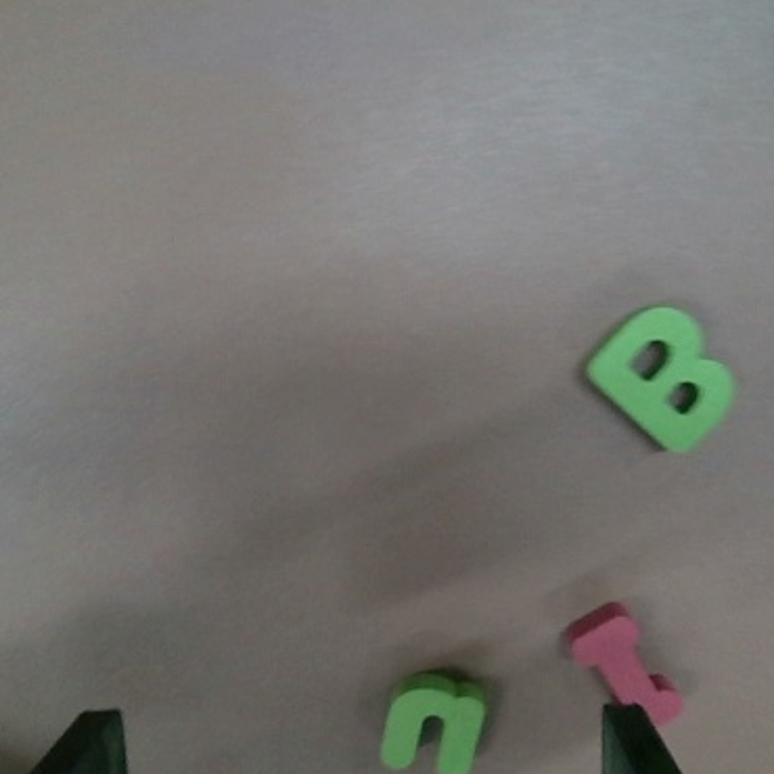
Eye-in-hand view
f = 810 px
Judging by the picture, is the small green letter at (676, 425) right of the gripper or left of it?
right
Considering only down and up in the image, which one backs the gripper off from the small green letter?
down
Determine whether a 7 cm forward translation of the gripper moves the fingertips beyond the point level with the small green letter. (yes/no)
yes
